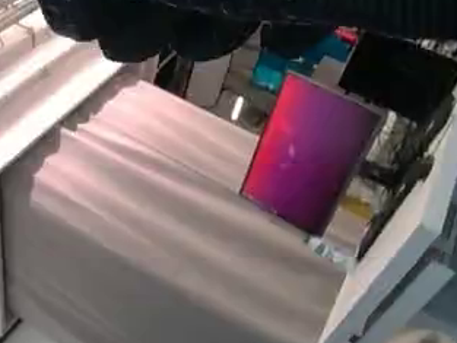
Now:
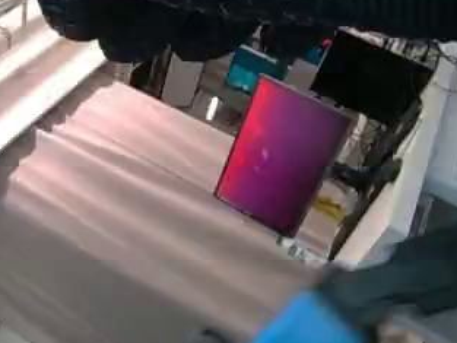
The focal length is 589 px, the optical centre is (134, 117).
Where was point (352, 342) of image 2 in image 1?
moved
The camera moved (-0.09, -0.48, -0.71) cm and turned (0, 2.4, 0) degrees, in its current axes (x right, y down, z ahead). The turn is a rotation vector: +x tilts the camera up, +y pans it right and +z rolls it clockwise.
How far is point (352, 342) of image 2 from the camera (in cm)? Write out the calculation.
In image 1: it moved, so can't triangulate
Depth by eye ≈ 23.7 cm
